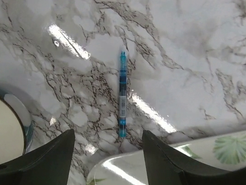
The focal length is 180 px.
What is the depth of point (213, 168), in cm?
7.6
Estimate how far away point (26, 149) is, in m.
0.19
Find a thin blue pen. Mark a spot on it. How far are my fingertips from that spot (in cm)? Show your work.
Where the fingertips would meet: pixel (108, 135), depth ≈ 14.9 cm
Thin blue pen: pixel (122, 94), depth ≈ 24.0 cm
Ahead = object depth − fingertip depth = 24.0 − 14.9 = 9.1 cm
Right of the fingertips ≈ 1.5 cm
Down from the fingertips ≈ -4.3 cm
Distance = √(ahead² + right² + down²) = √(9.1² + 1.5² + (-4.3)²) = 10.2 cm
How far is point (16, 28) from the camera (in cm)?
21.3
